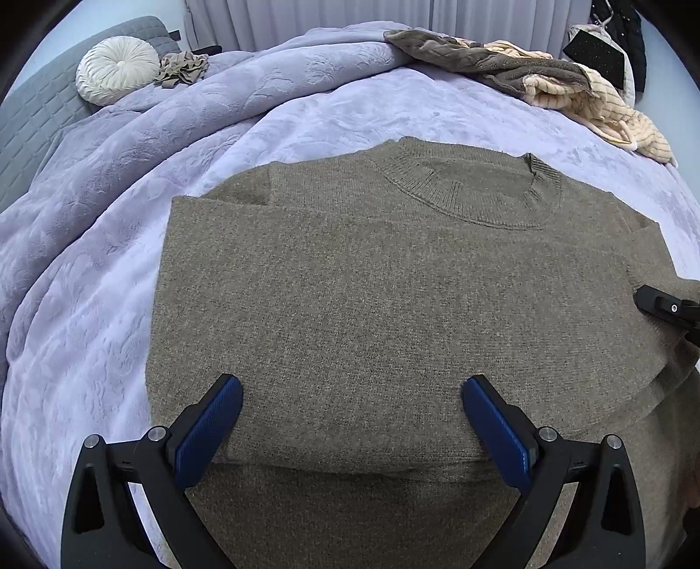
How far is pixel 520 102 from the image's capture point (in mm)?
278

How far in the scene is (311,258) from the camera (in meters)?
0.14

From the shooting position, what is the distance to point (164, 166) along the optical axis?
0.21 meters

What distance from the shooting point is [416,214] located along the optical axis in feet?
0.54

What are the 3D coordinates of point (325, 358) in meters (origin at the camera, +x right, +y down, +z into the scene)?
(-0.011, 0.026, 0.113)

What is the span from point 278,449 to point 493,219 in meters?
0.18

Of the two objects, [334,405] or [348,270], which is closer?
[334,405]

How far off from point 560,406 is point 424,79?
453 mm

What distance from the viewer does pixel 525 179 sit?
18.1 centimetres

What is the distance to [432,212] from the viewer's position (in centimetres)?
16.4

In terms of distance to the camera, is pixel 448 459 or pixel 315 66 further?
pixel 315 66

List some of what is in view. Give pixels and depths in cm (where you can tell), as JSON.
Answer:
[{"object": "olive-brown knit sweater", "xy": [372, 285], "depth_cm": 13.1}, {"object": "lavender bed cover", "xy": [109, 262]}, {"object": "round white cushion", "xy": [117, 70]}, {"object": "small beige garment", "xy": [183, 68]}]

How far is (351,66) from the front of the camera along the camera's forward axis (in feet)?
1.02

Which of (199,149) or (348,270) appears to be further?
(199,149)

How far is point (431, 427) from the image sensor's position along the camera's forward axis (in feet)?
0.32

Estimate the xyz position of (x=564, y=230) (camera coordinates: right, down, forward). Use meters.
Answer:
(0.164, -0.052, 0.156)

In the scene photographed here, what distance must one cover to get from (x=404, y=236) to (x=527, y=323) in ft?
0.28

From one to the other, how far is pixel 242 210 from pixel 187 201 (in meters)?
0.05
